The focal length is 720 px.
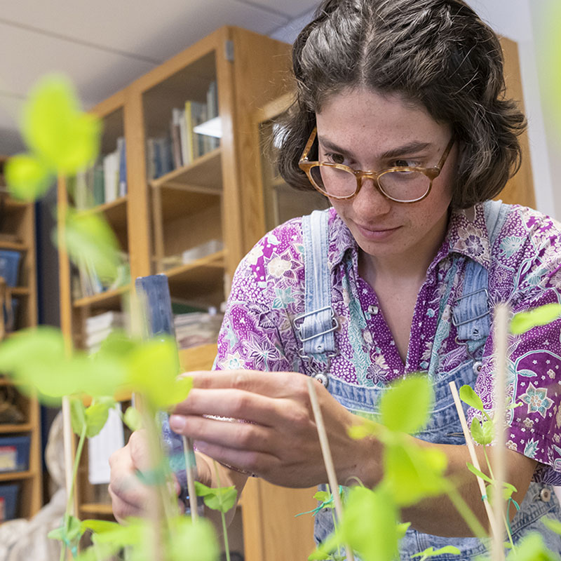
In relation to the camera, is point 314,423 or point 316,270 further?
point 316,270

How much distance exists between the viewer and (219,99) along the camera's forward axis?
2.51 metres

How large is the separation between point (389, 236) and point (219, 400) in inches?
16.4

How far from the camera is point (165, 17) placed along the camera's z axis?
2668mm

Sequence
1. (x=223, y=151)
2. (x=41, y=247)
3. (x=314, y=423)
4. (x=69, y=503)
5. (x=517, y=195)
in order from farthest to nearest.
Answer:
(x=41, y=247)
(x=223, y=151)
(x=517, y=195)
(x=314, y=423)
(x=69, y=503)

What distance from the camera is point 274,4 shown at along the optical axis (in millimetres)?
2643

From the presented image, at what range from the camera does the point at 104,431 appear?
9.29 feet

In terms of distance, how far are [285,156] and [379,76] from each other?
0.30 m

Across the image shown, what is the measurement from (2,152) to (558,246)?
12.2ft

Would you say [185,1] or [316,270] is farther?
[185,1]

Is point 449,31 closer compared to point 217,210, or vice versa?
point 449,31

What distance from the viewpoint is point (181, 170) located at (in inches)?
105

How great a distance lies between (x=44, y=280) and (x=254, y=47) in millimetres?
2334

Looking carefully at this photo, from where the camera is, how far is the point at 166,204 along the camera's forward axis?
2705 mm

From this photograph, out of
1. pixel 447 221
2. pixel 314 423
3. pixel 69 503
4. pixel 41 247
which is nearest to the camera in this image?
pixel 69 503

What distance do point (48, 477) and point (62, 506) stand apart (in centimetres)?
64

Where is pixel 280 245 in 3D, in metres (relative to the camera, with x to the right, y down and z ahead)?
(0.00, -0.05, 0.98)

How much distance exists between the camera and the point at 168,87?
2727mm

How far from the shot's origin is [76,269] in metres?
3.12

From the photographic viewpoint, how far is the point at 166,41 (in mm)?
2826

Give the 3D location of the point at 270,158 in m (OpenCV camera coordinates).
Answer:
(-0.02, -0.23, 1.33)

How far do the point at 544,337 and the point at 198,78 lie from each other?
2.07 m

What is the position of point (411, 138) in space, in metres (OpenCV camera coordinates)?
(0.14, -0.15, 0.78)
